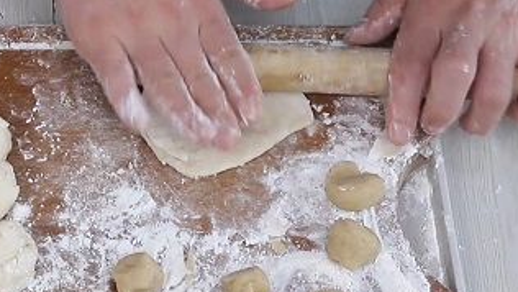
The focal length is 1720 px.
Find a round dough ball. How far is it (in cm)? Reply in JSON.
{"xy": [4, 260], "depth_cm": 97.2}
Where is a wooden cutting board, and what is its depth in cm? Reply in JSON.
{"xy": [72, 278], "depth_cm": 99.3}
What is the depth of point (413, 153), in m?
1.045
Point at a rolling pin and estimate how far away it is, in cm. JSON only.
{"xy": [346, 71], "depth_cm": 102.9}
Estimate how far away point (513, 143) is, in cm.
109.6
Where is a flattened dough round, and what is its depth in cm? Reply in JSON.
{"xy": [249, 140], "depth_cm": 102.6}
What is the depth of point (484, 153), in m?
1.091
